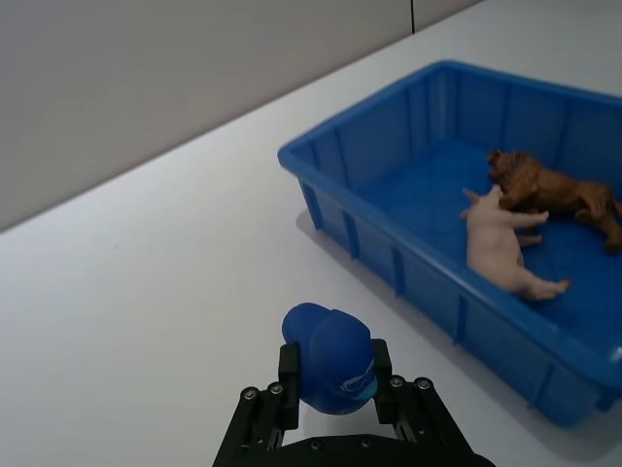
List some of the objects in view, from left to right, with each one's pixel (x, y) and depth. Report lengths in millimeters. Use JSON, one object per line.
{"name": "blue plastic bin", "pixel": [385, 177], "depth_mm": 334}
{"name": "pink pig figurine", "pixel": [494, 247], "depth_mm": 219}
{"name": "brown lion figurine", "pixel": [527, 186], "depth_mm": 250}

